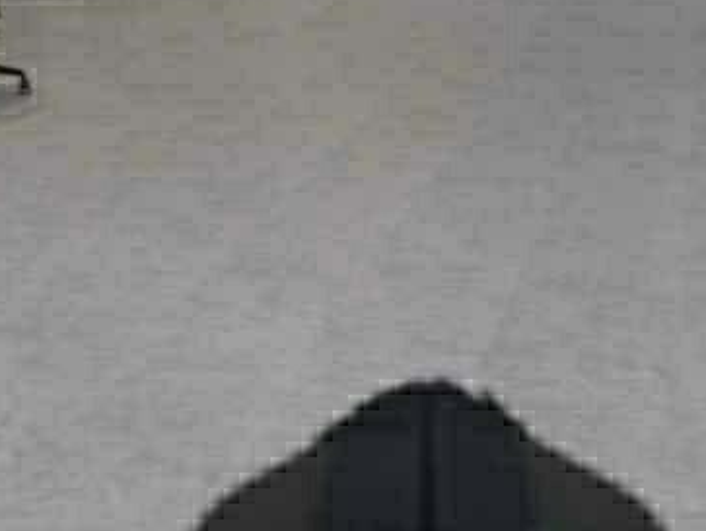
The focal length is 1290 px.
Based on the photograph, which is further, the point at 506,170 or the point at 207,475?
the point at 506,170

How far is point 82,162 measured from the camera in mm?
4463

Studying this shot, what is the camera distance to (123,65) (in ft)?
19.28

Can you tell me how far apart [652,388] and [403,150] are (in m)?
1.92

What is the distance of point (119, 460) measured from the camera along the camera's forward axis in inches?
98.94

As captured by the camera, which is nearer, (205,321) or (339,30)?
(205,321)

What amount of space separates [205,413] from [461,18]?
13.943ft

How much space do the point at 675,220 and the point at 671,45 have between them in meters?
2.39

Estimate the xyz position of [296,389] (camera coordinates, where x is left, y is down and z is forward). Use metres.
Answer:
(0.120, 0.266, 2.751)

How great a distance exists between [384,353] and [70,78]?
3216 mm

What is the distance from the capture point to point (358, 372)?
9.228 ft

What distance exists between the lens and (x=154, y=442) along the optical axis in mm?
2571

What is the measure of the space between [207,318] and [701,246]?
1323mm

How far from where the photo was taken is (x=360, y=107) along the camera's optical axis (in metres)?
4.97

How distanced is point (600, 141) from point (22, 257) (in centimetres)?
195.0

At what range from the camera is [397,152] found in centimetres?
438.4

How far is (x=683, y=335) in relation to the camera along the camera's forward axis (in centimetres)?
288.2

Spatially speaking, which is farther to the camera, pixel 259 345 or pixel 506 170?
pixel 506 170

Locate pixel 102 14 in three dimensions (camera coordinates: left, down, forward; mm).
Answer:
(1324, -1326, 7080)

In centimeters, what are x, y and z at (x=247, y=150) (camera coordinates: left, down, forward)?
(35.8, -39.2, 450.7)

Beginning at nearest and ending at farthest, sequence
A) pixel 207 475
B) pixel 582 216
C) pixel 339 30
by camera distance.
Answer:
pixel 207 475 → pixel 582 216 → pixel 339 30

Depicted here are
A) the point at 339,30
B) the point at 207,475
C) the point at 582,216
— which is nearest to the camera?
the point at 207,475

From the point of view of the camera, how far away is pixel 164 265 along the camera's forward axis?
3505 mm
